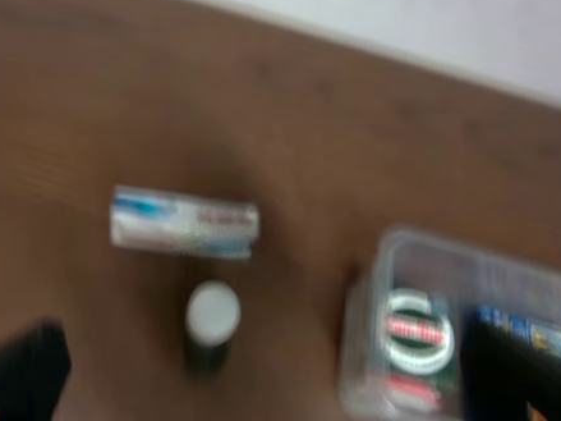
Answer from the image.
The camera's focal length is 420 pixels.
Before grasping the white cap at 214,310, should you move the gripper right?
Nope.
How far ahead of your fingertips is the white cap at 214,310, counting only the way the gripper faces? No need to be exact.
12 cm.
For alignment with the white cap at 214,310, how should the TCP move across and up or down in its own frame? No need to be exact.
2 cm to the left and 10 cm down.
